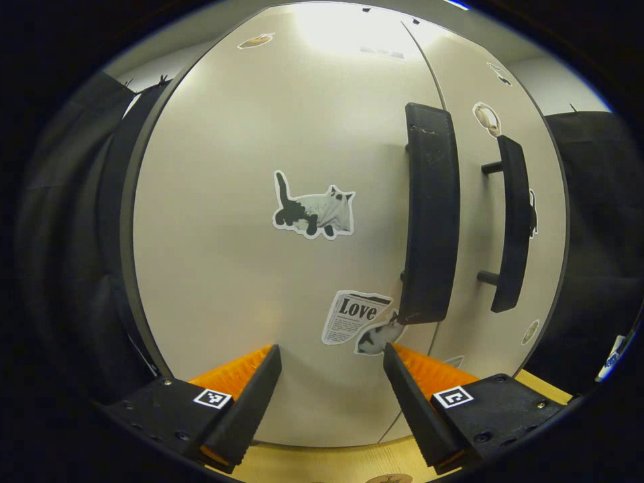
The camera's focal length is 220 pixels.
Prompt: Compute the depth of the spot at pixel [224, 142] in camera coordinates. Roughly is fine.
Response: I'd say 0.13 meters.

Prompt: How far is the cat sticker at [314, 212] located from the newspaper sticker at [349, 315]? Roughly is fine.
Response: About 0.08 meters.

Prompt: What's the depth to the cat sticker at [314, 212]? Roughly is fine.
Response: Approximately 0.13 meters.

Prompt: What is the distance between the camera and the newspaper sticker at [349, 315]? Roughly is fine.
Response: About 0.14 meters from the camera.

